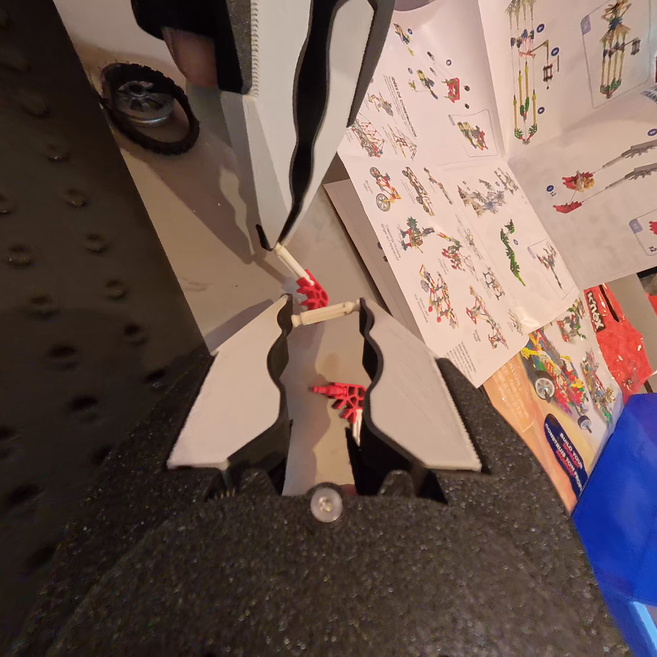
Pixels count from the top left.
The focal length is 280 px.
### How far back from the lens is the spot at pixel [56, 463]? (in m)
0.098 m.

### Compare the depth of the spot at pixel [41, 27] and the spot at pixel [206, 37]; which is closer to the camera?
The spot at pixel [206, 37].

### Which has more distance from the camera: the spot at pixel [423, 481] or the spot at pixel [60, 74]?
The spot at pixel [60, 74].

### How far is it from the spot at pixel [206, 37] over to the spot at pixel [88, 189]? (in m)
0.082 m.

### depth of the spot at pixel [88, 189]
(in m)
0.123 m.

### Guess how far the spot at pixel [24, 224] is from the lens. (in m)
0.109 m.

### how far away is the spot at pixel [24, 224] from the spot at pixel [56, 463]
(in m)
0.093 m.

